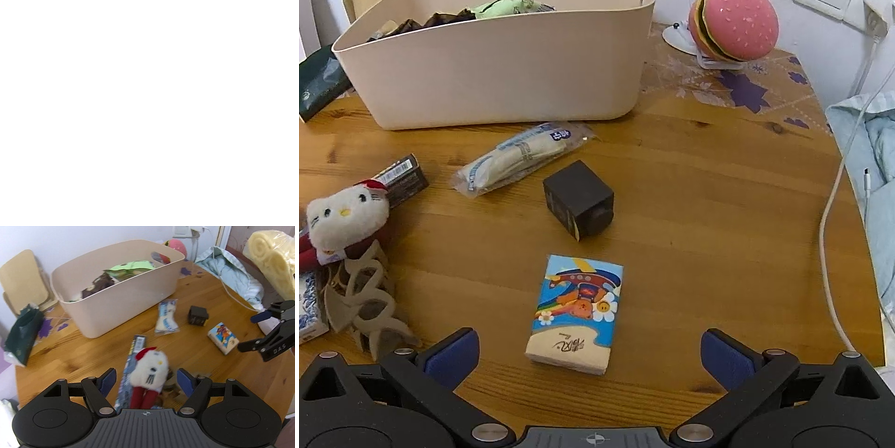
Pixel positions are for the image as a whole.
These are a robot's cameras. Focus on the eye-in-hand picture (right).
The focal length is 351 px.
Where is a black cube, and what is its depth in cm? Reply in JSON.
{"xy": [578, 202], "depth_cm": 21.7}
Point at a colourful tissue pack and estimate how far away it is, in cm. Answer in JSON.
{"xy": [579, 313], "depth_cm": 19.4}
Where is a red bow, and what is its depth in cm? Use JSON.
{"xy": [375, 185], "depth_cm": 21.4}
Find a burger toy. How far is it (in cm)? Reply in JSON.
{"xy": [734, 28], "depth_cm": 26.5}
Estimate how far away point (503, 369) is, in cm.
19.7
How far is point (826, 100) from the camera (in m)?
0.443
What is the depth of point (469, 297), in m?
0.219
